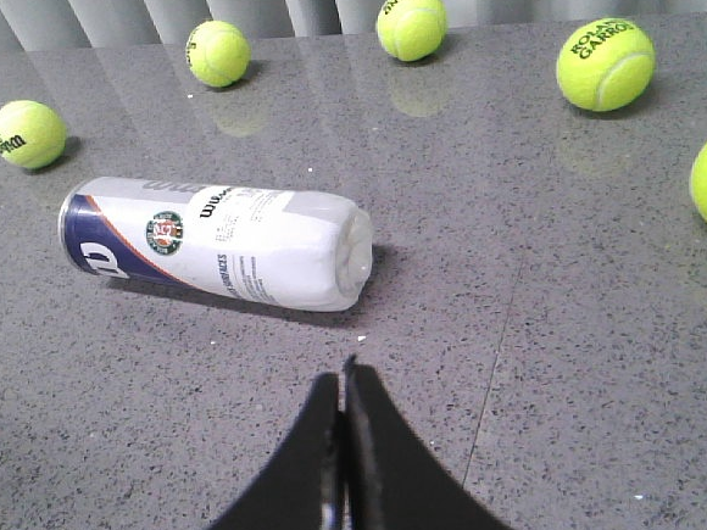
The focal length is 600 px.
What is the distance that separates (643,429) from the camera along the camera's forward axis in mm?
288

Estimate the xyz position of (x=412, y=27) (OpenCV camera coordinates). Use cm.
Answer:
(5.7, -22.9, 57.7)

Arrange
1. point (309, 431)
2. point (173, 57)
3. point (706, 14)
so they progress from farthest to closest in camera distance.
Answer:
point (173, 57) > point (706, 14) > point (309, 431)

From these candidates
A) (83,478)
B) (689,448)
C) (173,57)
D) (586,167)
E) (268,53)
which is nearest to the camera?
(689,448)

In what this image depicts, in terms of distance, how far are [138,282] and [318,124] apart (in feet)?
0.759

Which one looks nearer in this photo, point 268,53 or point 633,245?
point 633,245

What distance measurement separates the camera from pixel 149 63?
795mm

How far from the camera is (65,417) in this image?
1.204ft

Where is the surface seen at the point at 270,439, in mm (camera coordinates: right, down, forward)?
(-45, 94, 325)

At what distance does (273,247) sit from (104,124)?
44.0cm

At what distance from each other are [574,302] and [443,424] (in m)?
0.108

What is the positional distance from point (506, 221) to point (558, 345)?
0.110 meters

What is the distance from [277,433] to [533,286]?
172 millimetres

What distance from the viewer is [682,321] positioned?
0.327 m

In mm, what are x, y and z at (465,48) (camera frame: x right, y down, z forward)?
(115, -224, 621)

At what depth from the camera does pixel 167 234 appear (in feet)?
1.212

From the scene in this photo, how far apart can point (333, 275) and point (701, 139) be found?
0.948 ft

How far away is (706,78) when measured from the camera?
0.488 m

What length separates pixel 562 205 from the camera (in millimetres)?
414

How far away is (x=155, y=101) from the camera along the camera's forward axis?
698 millimetres

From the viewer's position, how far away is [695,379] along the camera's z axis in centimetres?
30.1

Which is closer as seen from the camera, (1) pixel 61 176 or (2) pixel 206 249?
(2) pixel 206 249

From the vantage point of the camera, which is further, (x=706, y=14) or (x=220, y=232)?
(x=706, y=14)
